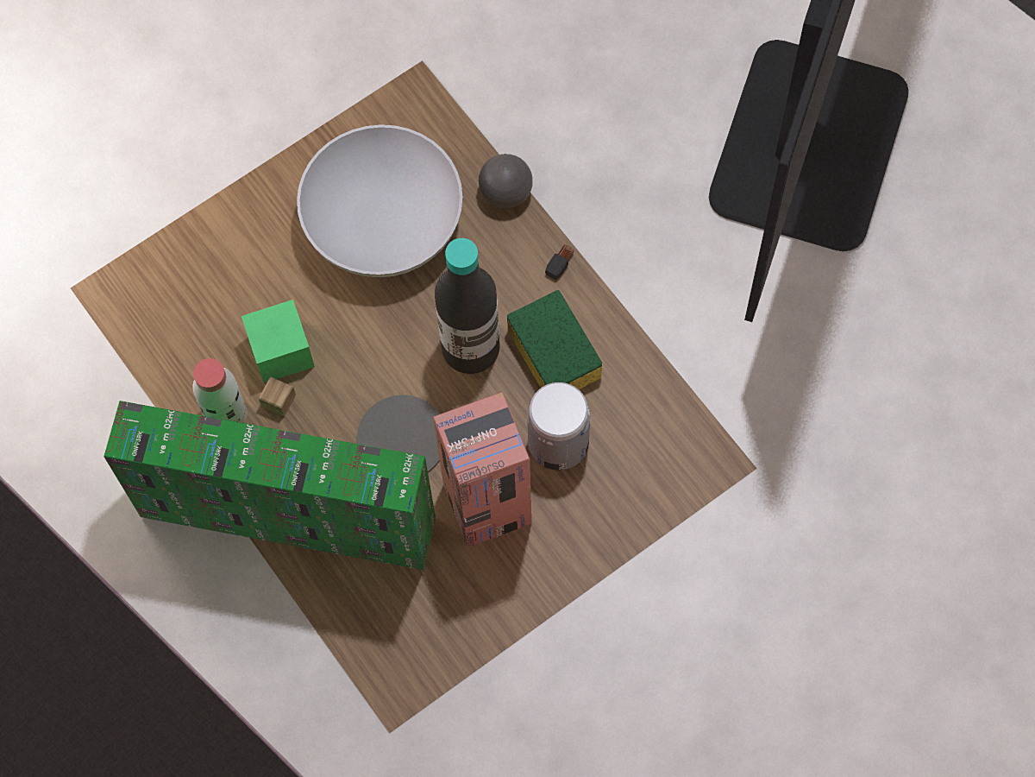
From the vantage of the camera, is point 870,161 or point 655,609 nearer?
point 655,609

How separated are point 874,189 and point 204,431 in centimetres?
75.8

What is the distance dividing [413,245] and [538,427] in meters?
0.28

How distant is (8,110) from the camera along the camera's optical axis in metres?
2.27

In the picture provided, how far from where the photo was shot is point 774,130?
2240mm

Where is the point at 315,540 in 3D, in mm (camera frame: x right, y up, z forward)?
(-197, -149, 2059)

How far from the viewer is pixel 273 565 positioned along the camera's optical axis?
6.845ft

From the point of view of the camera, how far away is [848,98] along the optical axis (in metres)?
2.25

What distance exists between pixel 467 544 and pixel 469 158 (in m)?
0.43

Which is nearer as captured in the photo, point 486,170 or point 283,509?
point 283,509

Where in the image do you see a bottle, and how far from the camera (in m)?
(218,392), 2.047 m

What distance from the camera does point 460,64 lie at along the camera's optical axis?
7.498ft

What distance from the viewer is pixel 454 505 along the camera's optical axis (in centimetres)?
205.4

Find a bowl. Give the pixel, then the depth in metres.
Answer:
(379, 200), 2.223 metres

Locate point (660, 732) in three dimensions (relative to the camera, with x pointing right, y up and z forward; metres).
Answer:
(0.137, -0.329, 2.022)

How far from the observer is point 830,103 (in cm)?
225.0

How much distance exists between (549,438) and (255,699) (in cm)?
38.0

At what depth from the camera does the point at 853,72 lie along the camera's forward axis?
2263 mm
